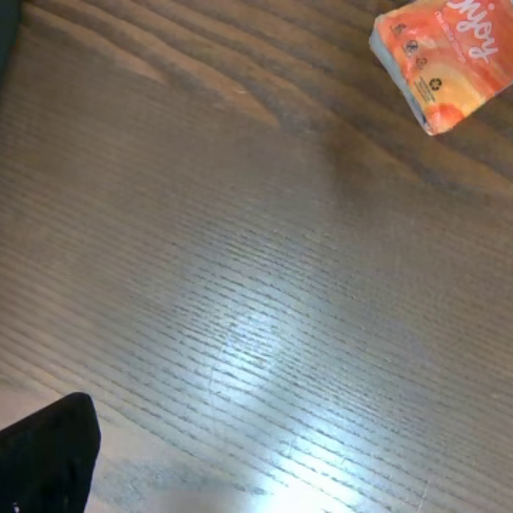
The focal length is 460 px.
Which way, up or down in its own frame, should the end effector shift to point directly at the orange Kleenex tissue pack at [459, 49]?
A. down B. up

B

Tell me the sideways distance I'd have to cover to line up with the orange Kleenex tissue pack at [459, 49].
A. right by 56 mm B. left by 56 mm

A

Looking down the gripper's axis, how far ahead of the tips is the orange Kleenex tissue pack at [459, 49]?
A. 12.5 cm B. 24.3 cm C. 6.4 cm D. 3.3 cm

A

